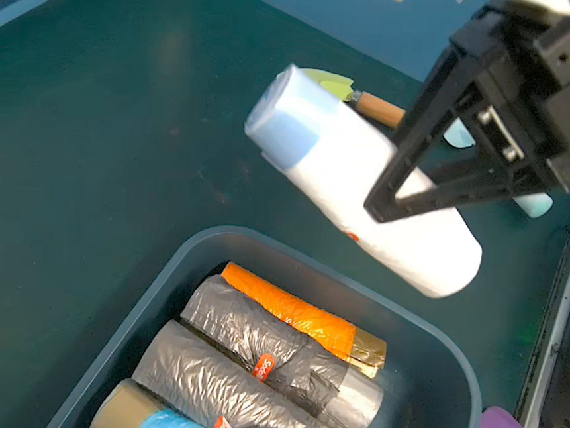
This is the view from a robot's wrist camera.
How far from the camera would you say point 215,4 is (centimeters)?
Estimated at 67.2 cm.
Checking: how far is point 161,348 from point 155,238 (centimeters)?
About 17.0 cm apart.
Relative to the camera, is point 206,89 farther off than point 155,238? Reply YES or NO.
YES
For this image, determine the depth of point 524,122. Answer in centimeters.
21.0 cm or so.
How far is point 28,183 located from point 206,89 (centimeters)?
Around 24.0 cm.
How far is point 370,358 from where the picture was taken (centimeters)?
Around 36.4 cm.
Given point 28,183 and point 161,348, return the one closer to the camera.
Point 161,348, I think.
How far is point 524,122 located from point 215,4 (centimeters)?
I'd say 56.5 cm.
